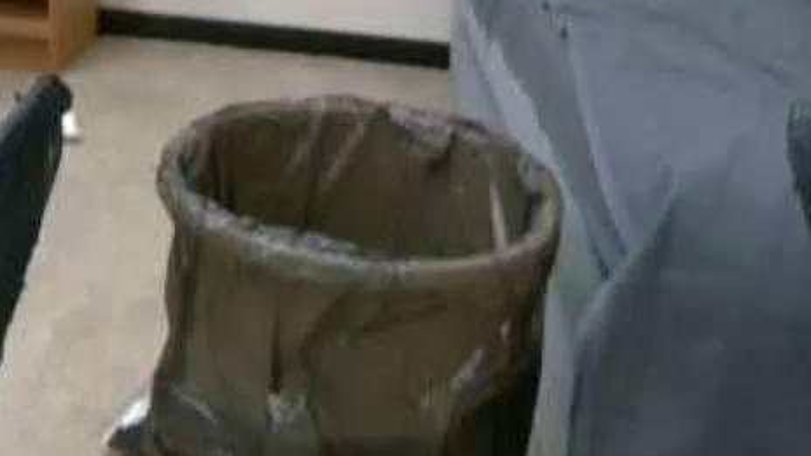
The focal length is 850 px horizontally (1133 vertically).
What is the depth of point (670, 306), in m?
0.458
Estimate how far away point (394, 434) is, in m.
0.441
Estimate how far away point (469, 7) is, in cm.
130.3
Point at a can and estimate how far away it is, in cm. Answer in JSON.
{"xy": [348, 385], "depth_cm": 43.5}
